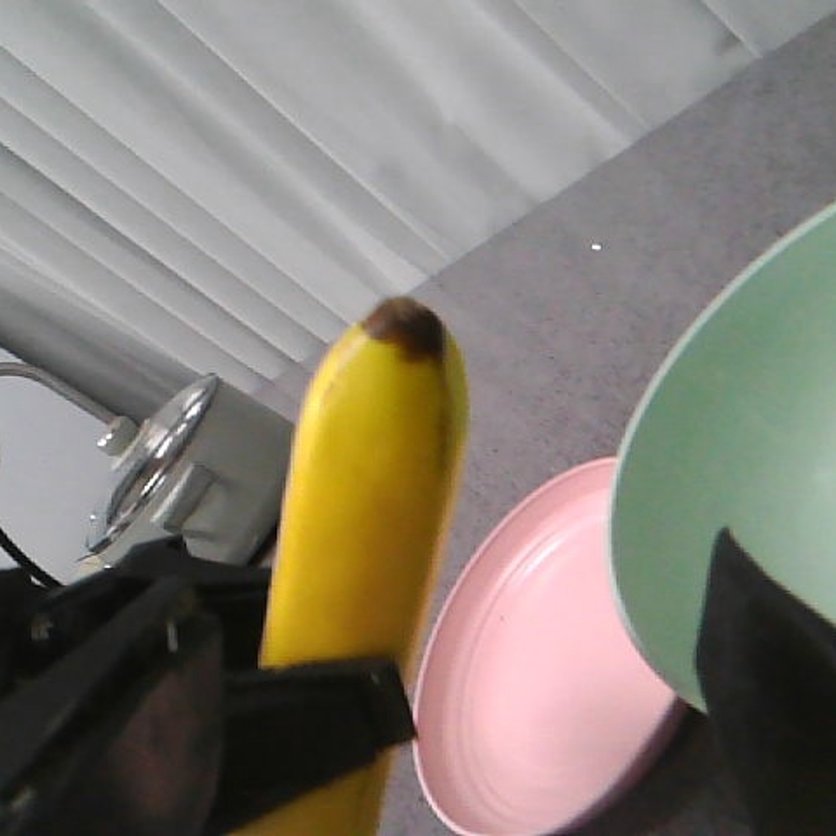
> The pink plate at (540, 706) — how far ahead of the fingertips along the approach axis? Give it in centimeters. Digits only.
24.7
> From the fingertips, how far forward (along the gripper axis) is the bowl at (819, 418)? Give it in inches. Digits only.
8.6
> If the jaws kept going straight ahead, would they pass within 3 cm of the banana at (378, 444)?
yes
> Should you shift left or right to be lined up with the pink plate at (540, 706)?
right
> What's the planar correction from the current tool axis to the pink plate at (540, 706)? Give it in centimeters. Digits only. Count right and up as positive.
[4.6, -22.1]
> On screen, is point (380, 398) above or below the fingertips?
above
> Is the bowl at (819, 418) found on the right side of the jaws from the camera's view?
yes
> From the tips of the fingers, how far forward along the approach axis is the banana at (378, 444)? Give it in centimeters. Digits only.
5.9
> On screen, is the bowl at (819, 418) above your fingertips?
yes
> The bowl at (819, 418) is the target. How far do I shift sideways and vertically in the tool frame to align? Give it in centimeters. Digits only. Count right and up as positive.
[14.6, -5.6]
